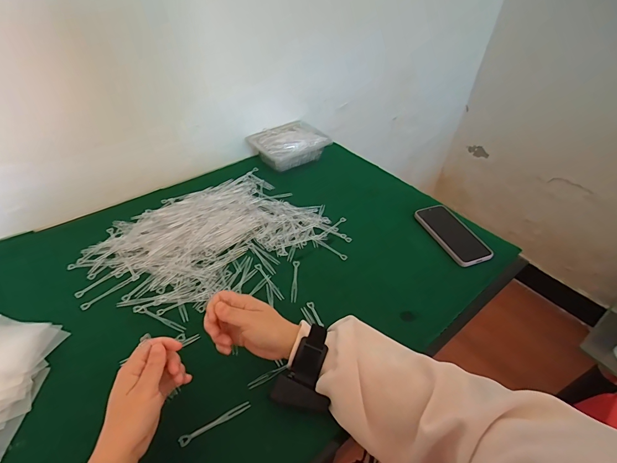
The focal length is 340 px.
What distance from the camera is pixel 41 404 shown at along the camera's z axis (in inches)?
16.39

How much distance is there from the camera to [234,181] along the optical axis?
2.536 ft

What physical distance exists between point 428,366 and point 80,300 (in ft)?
1.691

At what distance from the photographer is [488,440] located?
0.327 m

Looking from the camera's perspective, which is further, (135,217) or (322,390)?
(135,217)

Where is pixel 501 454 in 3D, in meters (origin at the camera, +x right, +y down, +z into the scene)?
(0.172, 0.198, 0.304)

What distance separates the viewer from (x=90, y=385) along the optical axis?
0.437m

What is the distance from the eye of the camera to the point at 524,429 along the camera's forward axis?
0.314 metres

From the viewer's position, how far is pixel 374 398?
40.2cm

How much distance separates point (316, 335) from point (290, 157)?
1.570 feet

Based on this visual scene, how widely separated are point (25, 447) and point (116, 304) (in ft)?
0.640

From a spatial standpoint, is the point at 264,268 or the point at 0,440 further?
the point at 264,268

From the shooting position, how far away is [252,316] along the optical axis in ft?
1.364

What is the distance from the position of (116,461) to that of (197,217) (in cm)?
40.9

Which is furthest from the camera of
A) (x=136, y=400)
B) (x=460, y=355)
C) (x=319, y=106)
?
(x=460, y=355)

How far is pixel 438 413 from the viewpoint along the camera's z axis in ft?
1.192

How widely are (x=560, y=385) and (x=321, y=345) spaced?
1.232 meters

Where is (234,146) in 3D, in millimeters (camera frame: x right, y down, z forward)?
(-188, -214, 861)

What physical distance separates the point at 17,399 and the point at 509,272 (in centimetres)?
76.6

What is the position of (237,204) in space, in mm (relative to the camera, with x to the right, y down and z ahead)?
(-143, -55, 683)

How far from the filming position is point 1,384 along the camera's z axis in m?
0.416

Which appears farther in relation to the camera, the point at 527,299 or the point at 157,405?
the point at 527,299

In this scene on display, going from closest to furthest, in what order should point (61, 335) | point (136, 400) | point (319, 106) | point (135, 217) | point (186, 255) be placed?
point (136, 400), point (61, 335), point (186, 255), point (135, 217), point (319, 106)
